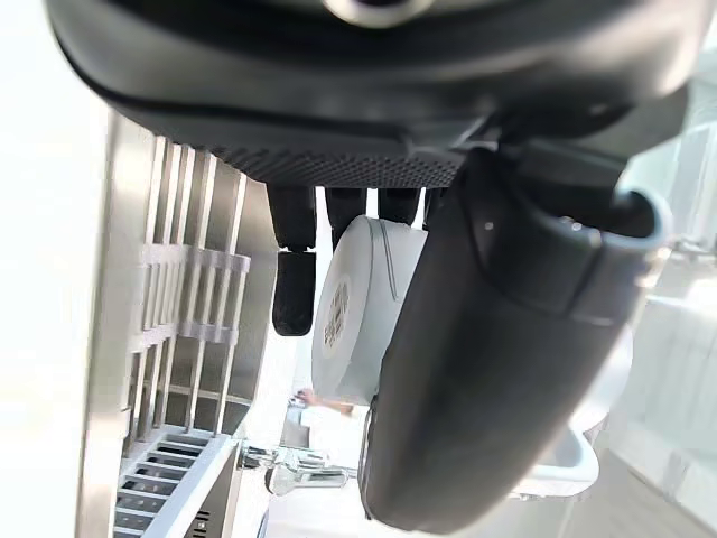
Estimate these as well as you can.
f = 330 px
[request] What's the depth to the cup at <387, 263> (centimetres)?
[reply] 10.3
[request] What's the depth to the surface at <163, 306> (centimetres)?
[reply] 32.6
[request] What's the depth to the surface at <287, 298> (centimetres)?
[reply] 14.5
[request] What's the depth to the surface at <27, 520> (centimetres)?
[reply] 10.6
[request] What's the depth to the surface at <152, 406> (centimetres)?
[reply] 35.7
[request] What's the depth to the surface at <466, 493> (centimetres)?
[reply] 6.2
